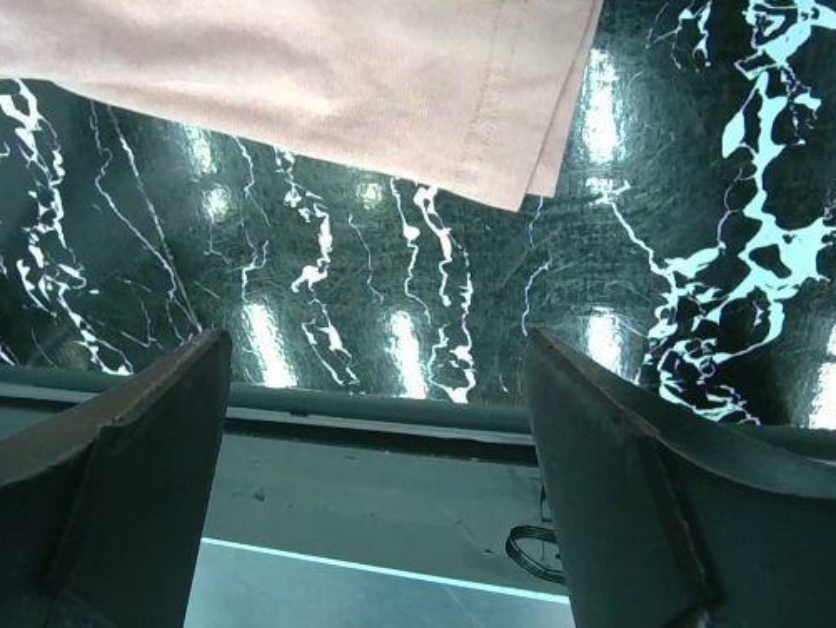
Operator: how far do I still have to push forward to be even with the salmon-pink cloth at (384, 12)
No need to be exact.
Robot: 13 centimeters
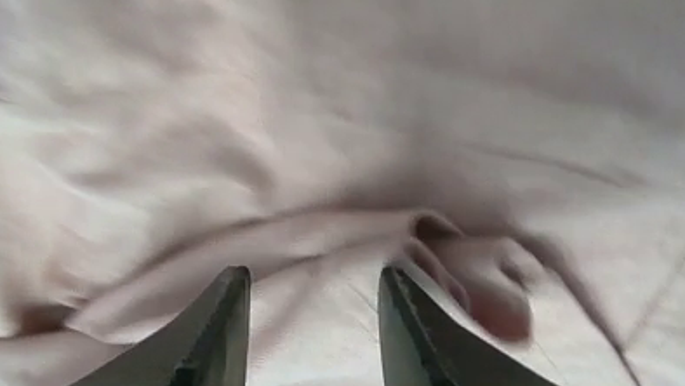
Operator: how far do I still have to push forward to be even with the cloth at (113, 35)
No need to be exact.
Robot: 4 centimeters
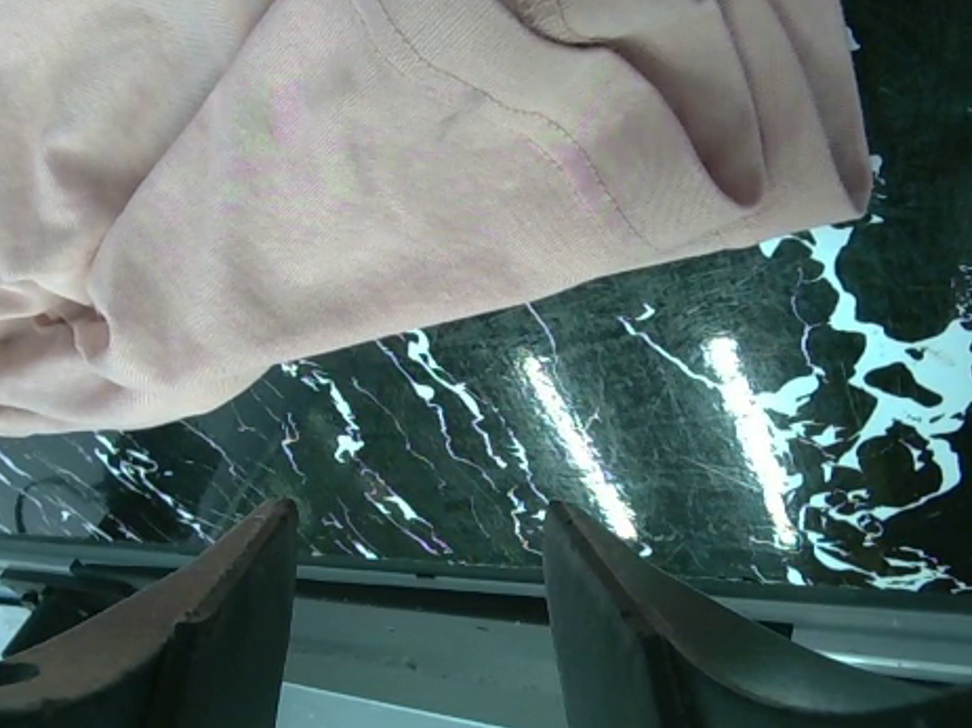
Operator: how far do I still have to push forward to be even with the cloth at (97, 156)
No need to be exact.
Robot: 12 centimeters
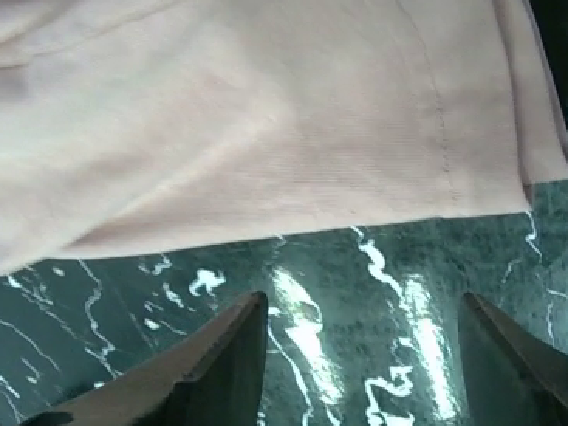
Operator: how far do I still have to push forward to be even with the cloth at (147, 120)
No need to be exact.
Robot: 6 centimeters
